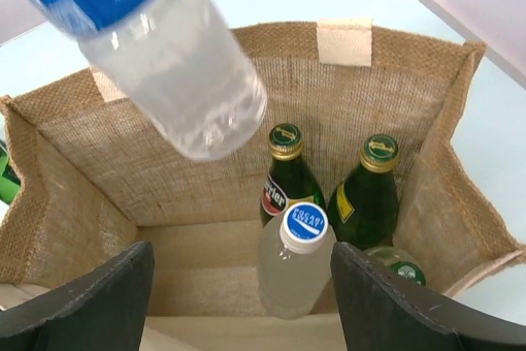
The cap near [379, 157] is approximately 2.8 centimetres in width.
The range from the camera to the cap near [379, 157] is 30.3 centimetres.
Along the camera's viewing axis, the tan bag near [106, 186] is 40.4 centimetres out.
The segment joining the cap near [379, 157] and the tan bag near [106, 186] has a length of 26.0 centimetres.
